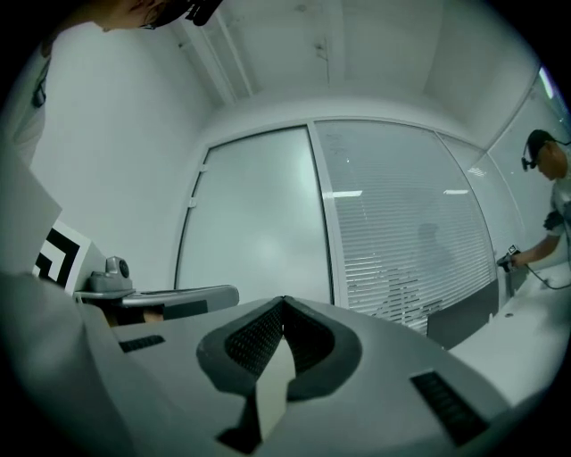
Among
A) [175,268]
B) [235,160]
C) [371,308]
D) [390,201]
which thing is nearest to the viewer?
[371,308]

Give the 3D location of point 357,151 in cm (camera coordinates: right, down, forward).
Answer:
(46.9, -50.0, 73.7)

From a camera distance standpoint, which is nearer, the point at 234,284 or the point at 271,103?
the point at 234,284

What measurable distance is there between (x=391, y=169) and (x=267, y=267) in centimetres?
91.3

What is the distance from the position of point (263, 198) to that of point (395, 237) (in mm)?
721

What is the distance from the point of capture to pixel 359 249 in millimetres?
557

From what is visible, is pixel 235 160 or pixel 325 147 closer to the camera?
pixel 325 147

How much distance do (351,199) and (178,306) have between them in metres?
0.733

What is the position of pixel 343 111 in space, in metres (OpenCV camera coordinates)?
(0.530, -1.048, 0.918)

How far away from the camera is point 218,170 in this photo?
0.932m

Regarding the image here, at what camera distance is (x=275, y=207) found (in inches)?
28.61

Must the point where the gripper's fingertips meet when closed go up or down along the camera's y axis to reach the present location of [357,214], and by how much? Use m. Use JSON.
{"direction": "up", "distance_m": 0.123}

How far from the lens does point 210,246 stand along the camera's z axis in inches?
28.56

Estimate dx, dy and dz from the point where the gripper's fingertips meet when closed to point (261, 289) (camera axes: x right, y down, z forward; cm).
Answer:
(-9.8, 23.1, 49.2)

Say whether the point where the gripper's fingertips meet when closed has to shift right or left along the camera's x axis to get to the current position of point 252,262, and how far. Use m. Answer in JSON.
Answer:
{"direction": "left", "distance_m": 0.152}

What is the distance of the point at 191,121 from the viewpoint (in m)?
1.095

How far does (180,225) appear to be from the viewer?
802mm

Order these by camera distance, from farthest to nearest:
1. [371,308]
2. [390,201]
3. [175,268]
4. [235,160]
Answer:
[235,160] → [175,268] → [390,201] → [371,308]

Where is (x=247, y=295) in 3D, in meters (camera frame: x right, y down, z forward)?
(-0.176, 0.320, 0.599)

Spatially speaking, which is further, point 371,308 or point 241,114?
point 241,114

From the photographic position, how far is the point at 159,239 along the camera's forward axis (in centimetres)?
78.0

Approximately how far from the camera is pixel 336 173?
705mm

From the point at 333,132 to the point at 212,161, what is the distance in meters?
0.979

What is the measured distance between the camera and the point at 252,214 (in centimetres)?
73.9

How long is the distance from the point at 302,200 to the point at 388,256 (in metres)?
0.508

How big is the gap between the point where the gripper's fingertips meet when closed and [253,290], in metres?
0.569

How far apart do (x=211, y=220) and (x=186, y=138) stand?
1.088 meters
